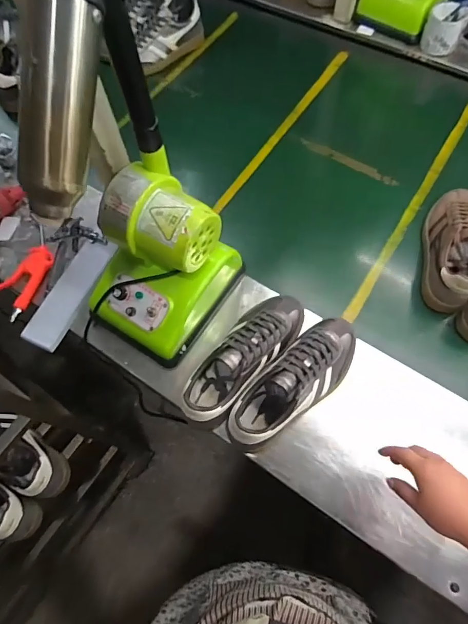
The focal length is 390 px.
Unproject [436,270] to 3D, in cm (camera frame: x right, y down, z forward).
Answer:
(36.4, -7.5, 69.8)

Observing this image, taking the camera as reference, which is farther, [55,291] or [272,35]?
[272,35]

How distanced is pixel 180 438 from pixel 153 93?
1.001 m

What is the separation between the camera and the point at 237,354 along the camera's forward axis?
0.570 m

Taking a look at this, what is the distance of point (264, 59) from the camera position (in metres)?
1.202

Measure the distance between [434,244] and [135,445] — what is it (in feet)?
3.235

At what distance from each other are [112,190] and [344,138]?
100.5 cm

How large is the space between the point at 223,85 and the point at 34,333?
37.98 inches

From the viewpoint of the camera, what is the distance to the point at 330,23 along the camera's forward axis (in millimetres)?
1047

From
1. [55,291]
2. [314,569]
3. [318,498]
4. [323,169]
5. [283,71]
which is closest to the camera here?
[318,498]

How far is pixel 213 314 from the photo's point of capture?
0.697m

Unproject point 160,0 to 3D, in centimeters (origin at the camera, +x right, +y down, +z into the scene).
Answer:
(-19.6, -83.5, 104.3)

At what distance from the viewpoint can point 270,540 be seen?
1.170 metres

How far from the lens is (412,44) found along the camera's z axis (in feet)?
3.214

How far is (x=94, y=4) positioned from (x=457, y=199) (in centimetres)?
69.5

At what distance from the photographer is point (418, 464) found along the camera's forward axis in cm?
43.8

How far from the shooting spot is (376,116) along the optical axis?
1170 millimetres

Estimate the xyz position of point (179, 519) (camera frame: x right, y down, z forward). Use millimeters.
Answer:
(-172, 652, 1224)

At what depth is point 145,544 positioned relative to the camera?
1198 mm

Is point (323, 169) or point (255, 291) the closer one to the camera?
point (255, 291)

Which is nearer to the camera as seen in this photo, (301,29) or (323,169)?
(301,29)

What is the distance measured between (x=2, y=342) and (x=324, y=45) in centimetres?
150.9

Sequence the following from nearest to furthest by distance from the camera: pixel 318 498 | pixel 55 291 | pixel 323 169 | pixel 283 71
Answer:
pixel 318 498
pixel 55 291
pixel 283 71
pixel 323 169
